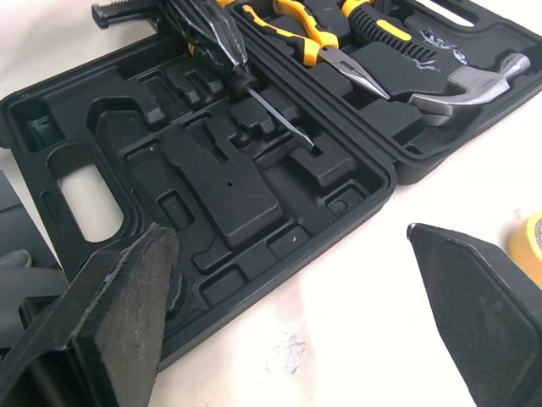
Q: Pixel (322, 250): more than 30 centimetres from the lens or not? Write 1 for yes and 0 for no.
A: 0
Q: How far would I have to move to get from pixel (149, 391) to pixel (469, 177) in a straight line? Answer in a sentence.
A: distance from pixel (149, 391) to pixel (469, 177) is roughly 22.8 centimetres
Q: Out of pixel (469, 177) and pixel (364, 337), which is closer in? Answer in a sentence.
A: Between pixel (469, 177) and pixel (364, 337), the one more in the foreground is pixel (364, 337).
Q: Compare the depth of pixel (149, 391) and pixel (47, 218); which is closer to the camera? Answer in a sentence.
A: Between pixel (149, 391) and pixel (47, 218), the one that comes first in depth is pixel (149, 391).
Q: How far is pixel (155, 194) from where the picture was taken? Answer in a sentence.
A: From the viewpoint of this photo, pixel (155, 194) is 21.6 centimetres away.
